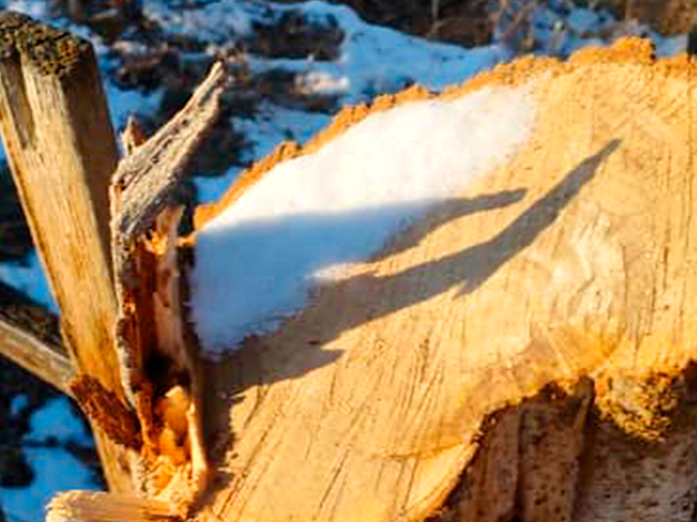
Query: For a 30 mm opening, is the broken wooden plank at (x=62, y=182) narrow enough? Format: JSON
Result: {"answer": false}
